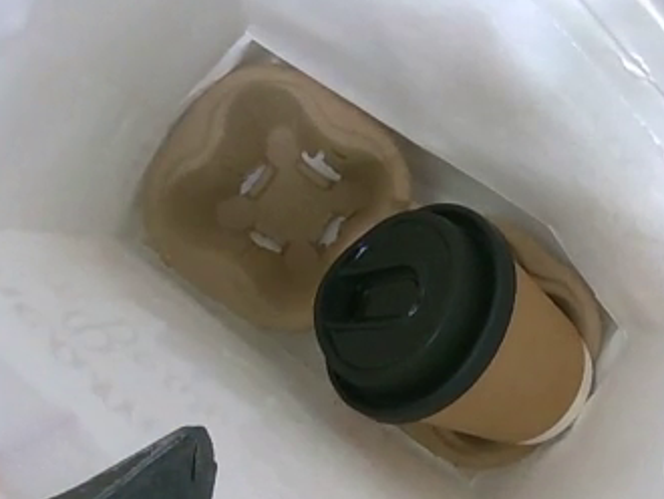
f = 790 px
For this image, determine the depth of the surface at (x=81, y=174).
306 millimeters
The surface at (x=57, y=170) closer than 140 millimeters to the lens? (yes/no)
no
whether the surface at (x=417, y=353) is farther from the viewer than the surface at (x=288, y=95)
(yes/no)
no
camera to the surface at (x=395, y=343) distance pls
273 millimeters
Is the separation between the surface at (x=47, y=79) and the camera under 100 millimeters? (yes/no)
no
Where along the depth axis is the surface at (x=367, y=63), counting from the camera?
297 millimeters
